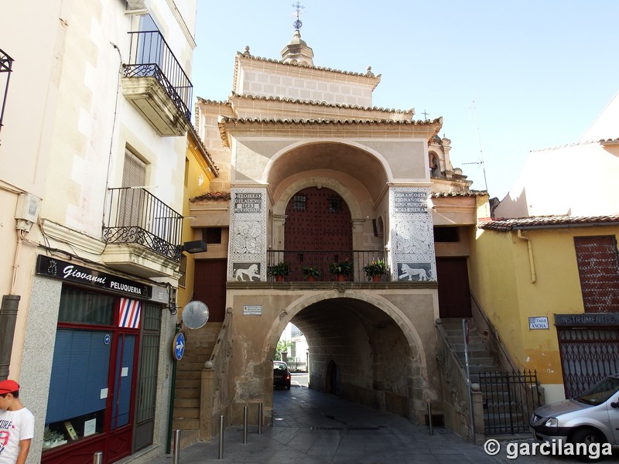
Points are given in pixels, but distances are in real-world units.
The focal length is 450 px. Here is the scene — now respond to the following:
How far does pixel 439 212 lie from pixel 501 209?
8.81 meters

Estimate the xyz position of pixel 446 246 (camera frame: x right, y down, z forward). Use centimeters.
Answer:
(484, 50, 1578)

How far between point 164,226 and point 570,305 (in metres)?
10.6

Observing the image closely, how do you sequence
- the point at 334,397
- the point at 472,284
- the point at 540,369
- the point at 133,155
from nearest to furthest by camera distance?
the point at 133,155 → the point at 540,369 → the point at 472,284 → the point at 334,397

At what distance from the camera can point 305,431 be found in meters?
11.7

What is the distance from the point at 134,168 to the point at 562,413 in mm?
9537

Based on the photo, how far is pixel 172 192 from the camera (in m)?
10.5

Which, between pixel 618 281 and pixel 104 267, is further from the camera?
pixel 618 281

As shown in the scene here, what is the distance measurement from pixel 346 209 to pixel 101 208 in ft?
34.7

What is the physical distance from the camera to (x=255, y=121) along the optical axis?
1436 centimetres

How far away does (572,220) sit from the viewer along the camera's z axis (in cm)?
1230

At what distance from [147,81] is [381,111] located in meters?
13.2

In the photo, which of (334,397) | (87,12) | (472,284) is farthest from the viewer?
(334,397)

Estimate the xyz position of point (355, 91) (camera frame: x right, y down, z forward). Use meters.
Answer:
(2.19, -6.68, 21.28)

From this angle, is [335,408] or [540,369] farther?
[335,408]

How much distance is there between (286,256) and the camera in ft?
52.2

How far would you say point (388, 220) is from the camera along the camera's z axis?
14.5 meters

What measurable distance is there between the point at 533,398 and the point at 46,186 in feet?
37.8

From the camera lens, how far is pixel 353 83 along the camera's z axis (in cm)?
2130

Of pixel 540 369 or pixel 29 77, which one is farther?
pixel 540 369

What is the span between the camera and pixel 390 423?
12883mm

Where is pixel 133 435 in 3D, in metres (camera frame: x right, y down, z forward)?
(-3.33, 3.86, 8.46)

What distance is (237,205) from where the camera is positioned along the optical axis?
45.5 ft
